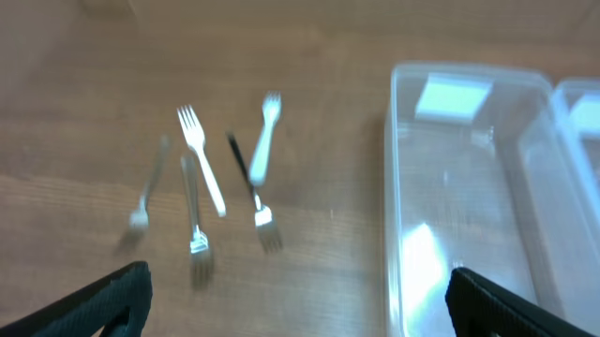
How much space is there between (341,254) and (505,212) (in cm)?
21.7

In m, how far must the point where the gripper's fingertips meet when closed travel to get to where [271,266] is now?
0.27

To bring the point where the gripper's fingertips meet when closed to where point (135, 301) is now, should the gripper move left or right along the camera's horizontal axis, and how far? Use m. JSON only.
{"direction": "left", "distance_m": 0.047}

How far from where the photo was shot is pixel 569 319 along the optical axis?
32.1 centimetres

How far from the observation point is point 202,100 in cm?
48.6

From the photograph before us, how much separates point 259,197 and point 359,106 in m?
0.21

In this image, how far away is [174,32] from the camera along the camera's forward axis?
576 mm

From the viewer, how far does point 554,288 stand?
0.34 meters

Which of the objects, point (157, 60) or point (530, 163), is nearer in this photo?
point (530, 163)

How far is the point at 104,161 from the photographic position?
43.0cm

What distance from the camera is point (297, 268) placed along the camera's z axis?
13.88 inches

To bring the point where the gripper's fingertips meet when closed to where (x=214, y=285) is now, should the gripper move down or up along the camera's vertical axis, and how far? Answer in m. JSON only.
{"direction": "down", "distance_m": 0.098}

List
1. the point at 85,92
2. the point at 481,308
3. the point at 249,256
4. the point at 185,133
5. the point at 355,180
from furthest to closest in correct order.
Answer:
the point at 85,92, the point at 185,133, the point at 355,180, the point at 249,256, the point at 481,308

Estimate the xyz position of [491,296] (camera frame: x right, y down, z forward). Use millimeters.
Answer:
(47, 31, 74)

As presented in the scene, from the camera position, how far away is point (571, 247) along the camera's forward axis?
35.9 cm

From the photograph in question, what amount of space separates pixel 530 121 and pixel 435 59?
0.661 feet

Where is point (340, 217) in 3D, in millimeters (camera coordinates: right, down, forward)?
(50, 60, 382)

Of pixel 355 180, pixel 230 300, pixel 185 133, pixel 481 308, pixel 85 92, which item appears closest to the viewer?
pixel 481 308

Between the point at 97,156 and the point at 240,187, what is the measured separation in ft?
0.71

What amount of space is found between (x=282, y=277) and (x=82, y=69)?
504mm

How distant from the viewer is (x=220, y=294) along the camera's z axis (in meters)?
0.34

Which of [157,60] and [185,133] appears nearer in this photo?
[185,133]

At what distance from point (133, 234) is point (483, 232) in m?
0.43

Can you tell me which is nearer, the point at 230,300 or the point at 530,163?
the point at 230,300

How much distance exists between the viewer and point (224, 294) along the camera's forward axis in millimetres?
339

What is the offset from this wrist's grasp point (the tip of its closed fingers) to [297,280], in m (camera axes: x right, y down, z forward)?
(-0.003, 0.092, 0.250)

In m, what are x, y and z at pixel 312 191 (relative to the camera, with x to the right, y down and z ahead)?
(0.015, 0.029, 0.402)
